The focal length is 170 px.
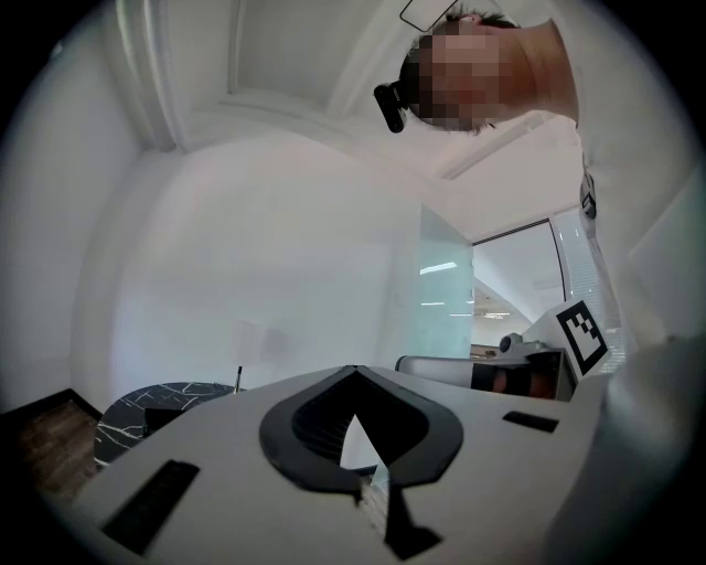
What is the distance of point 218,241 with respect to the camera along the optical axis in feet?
2.562

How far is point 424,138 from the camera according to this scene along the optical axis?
1.554 m

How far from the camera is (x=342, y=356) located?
966 millimetres

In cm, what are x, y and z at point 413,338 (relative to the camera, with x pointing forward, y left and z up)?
(118.8, -45.0, -42.6)

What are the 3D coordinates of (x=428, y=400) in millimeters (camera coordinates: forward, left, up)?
(69, -38, -60)

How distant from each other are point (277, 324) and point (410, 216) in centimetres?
134.0

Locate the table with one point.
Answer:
(121, 424)

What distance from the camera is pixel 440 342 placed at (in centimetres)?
128.6

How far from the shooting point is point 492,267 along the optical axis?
224.3 centimetres

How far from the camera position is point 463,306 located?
1.463 meters

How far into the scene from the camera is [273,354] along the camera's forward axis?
2.679 ft

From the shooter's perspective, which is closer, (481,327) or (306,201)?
(306,201)

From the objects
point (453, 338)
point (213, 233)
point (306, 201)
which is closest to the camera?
point (213, 233)

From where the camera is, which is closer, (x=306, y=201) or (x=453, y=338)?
(x=306, y=201)

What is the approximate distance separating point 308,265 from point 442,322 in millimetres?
1195

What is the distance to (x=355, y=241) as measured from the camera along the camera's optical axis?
44.60 inches

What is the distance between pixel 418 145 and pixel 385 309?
203.1 centimetres

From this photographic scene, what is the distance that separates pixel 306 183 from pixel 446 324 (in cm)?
160.1
